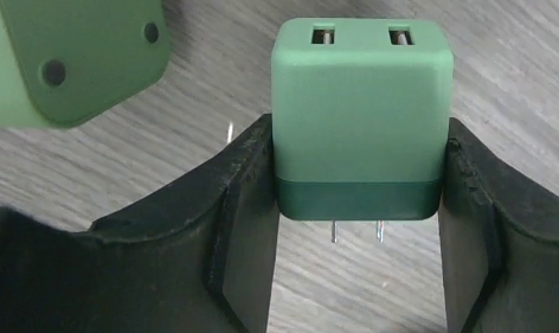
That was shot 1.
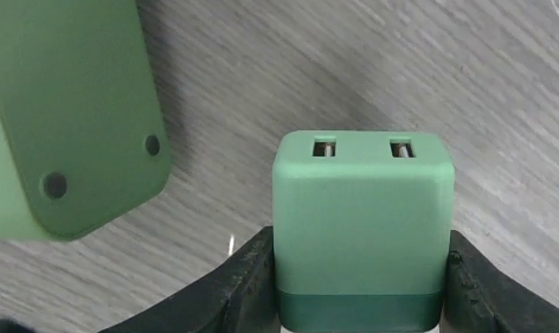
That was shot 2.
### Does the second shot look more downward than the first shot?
no

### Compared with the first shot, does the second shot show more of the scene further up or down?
up

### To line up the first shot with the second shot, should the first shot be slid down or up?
down

